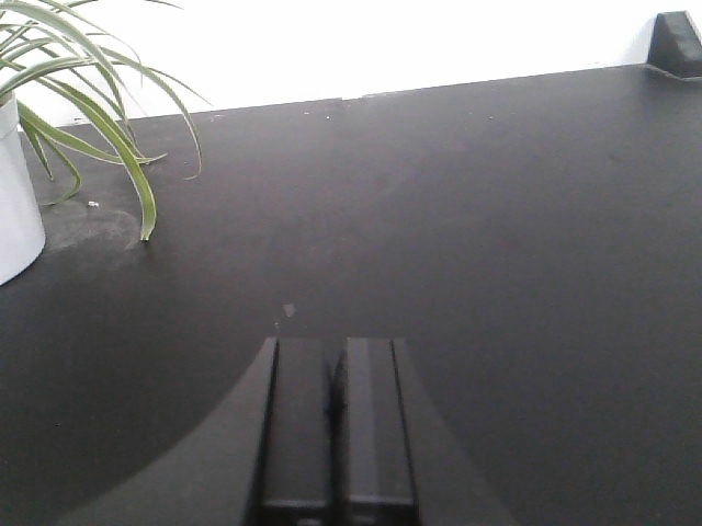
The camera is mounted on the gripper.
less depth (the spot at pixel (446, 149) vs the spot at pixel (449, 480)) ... The spot at pixel (449, 480).
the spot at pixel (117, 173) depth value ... 0.647 meters.
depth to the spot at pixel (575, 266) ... 0.390 meters.
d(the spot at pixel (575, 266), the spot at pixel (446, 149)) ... 0.248 meters.
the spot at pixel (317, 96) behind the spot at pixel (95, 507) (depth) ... 0.729 meters.
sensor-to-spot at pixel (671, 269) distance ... 0.376 meters.
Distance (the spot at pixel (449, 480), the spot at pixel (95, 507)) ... 0.047 meters.
